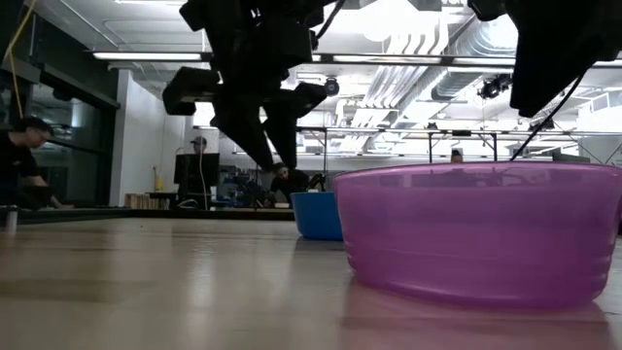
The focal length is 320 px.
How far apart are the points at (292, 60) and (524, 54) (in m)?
0.201
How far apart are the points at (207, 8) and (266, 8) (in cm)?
6.4
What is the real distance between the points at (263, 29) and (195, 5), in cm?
11.9
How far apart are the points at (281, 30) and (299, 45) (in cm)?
2.2
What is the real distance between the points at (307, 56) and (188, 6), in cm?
15.4
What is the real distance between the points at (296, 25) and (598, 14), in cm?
22.4
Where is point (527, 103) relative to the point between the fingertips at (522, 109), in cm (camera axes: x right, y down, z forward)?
-0.7, -0.1, -1.6
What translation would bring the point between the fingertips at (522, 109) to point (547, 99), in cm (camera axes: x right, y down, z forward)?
2.2, -0.8, 0.1
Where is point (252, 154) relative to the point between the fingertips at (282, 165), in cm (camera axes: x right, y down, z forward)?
-3.0, -1.2, -0.6
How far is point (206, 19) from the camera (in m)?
0.344
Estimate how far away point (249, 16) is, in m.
0.344
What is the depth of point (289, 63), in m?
0.330
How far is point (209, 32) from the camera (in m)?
0.343
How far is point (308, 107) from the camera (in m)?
0.408
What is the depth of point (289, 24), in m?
0.286
